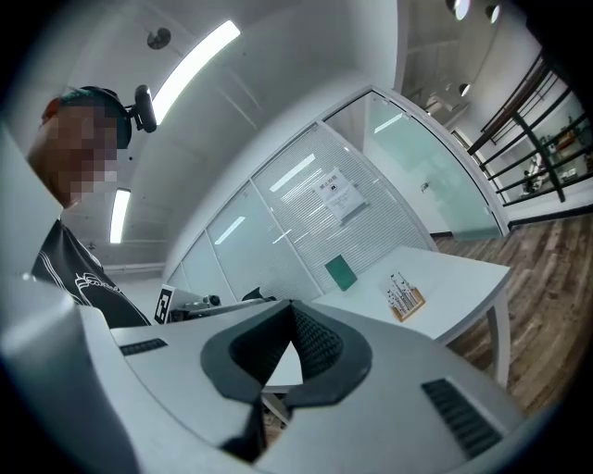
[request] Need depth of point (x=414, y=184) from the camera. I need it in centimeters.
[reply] Depth: 182.1 cm.
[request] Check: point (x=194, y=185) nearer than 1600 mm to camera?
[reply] no
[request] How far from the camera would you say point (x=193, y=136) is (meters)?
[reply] Its depth is about 1.743 m.
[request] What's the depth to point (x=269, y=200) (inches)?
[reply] Its depth is about 63.9 in.
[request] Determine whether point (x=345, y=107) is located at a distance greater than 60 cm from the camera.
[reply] yes
